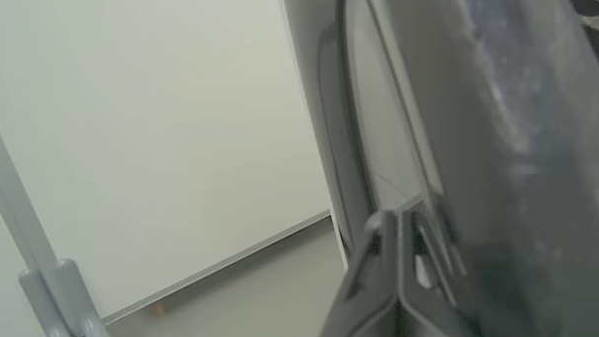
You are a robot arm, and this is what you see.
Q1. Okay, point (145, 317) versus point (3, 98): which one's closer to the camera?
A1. Point (3, 98).

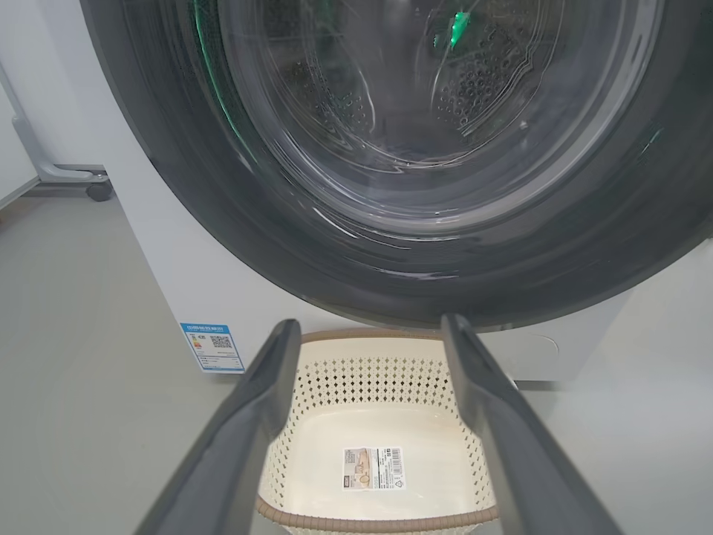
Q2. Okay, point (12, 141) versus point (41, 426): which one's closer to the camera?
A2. Point (41, 426).

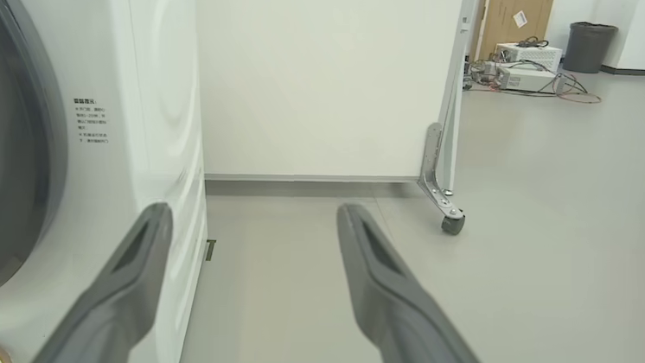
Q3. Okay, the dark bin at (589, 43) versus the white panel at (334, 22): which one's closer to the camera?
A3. The white panel.

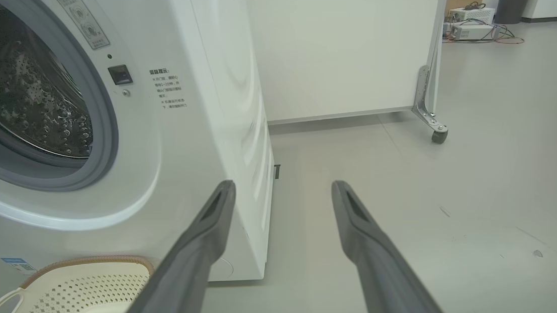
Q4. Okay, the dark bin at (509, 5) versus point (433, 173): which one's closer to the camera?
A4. Point (433, 173).

